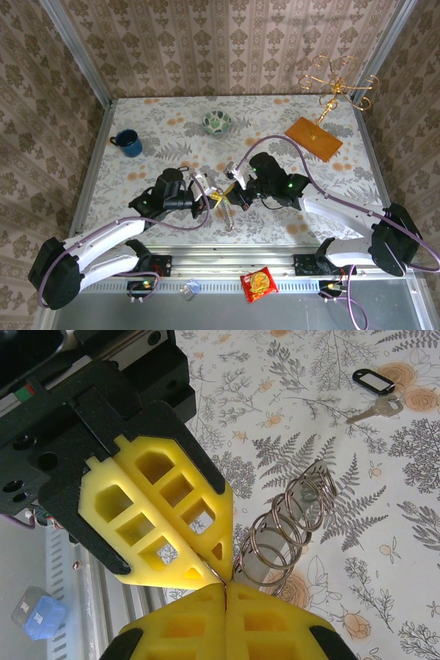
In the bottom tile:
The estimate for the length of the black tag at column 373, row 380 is 1.9 in.
